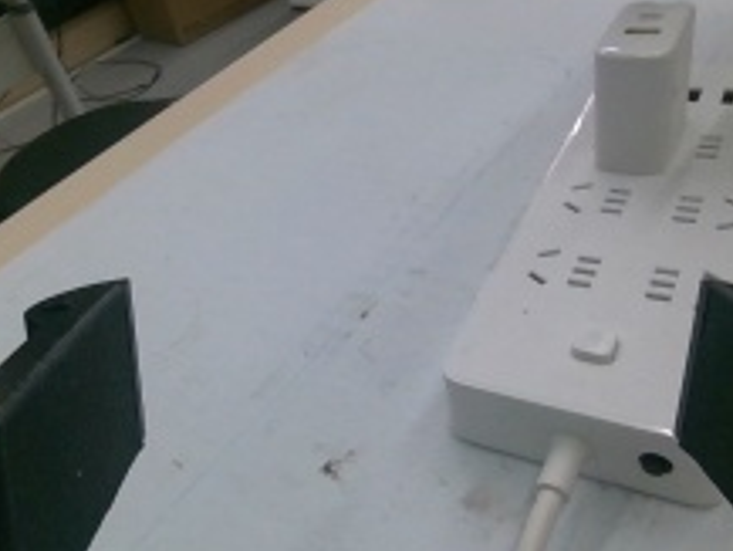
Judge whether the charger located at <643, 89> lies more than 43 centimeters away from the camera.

nope

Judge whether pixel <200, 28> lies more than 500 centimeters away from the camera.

nope

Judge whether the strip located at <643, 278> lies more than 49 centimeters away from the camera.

nope

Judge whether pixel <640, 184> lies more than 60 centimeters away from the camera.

nope

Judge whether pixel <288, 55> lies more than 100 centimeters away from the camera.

nope

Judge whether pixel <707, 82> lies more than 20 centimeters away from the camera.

yep

